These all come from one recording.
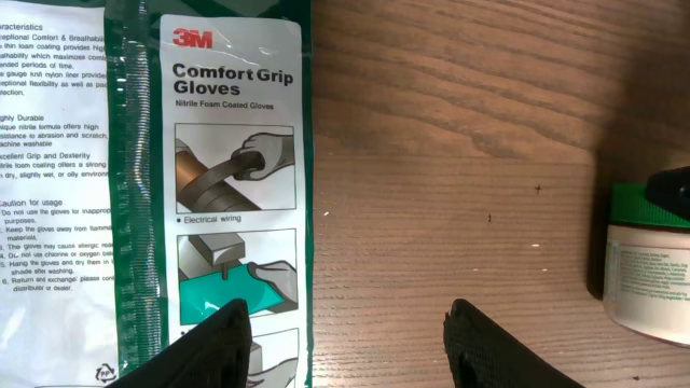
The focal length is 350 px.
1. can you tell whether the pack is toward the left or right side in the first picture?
left
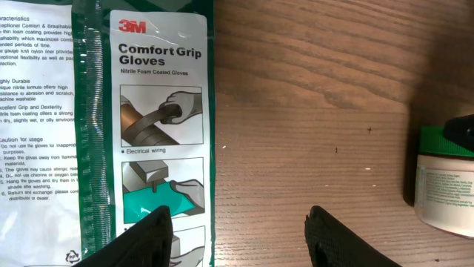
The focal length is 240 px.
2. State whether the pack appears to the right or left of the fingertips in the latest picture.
left
